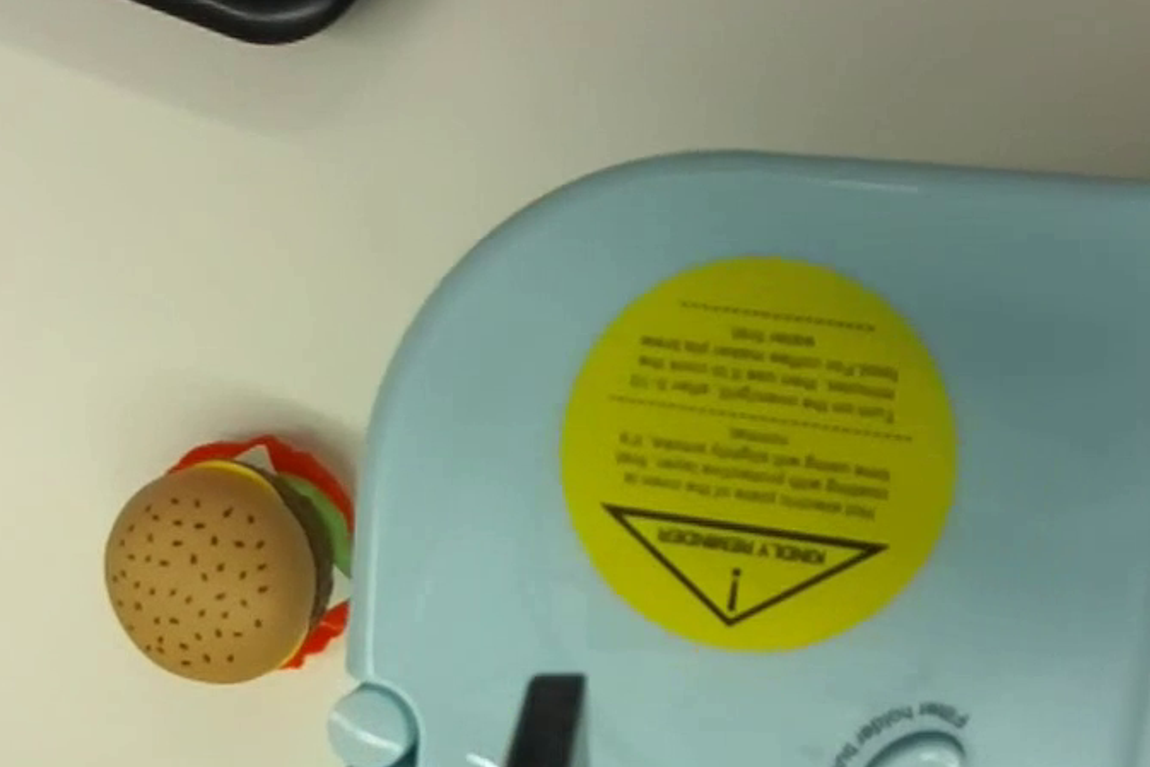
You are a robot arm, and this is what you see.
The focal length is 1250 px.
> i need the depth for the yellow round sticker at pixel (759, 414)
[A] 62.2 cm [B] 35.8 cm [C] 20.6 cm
[C]
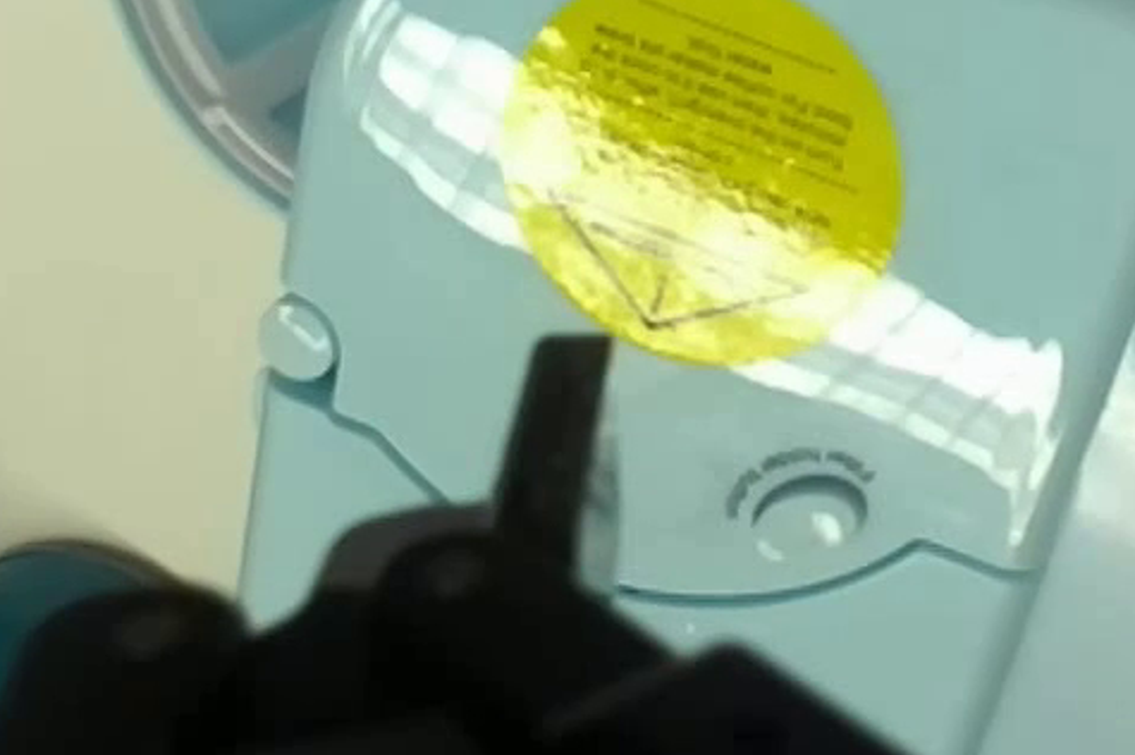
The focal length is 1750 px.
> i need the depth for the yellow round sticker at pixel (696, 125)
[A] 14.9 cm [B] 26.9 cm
[B]
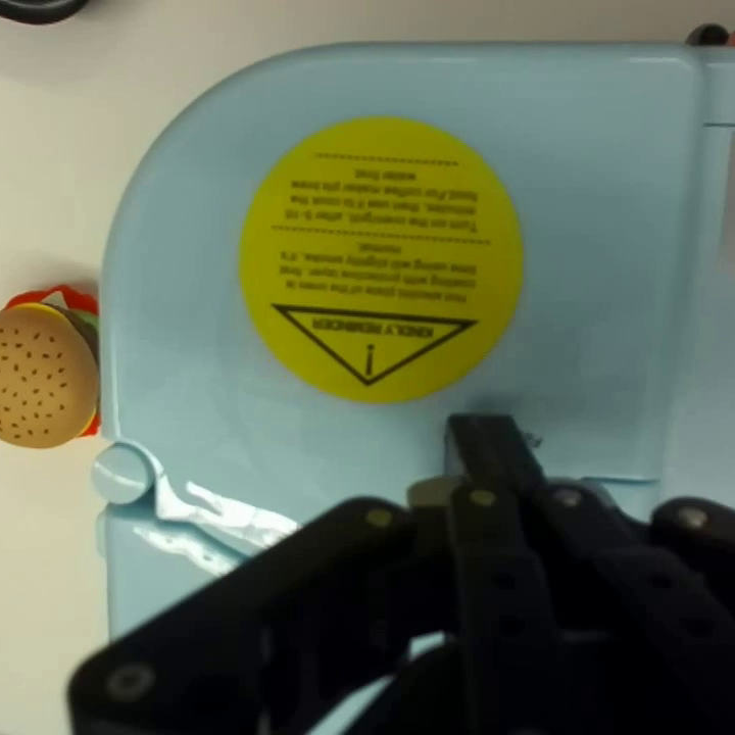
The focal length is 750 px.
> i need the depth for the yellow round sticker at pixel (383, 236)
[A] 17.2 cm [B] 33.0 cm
[A]
